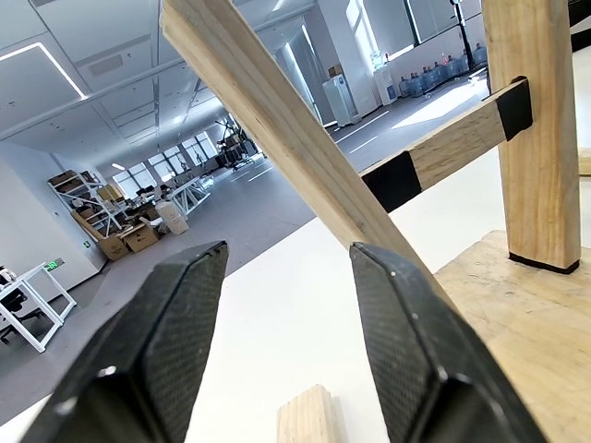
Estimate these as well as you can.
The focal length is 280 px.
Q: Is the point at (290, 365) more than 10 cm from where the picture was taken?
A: yes
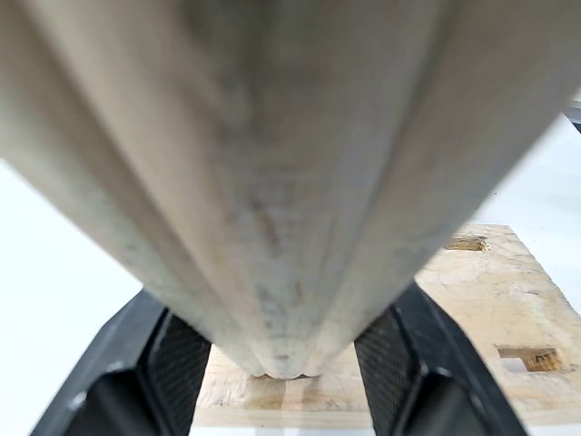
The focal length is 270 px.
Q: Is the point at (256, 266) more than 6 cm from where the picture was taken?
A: no
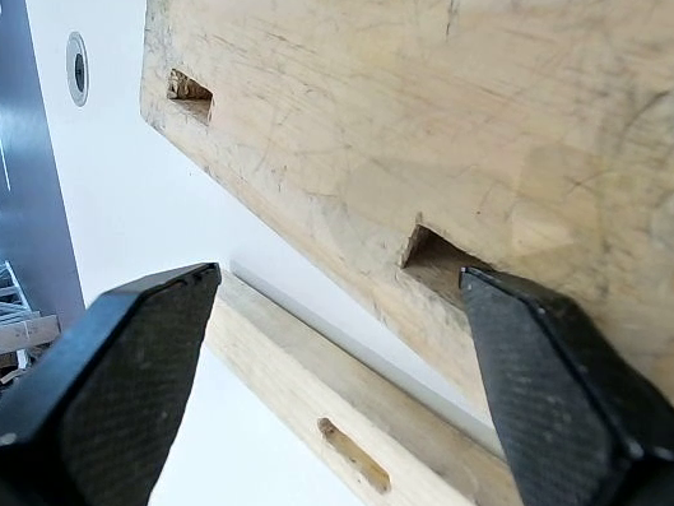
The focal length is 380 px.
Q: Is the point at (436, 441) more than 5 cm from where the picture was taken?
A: yes
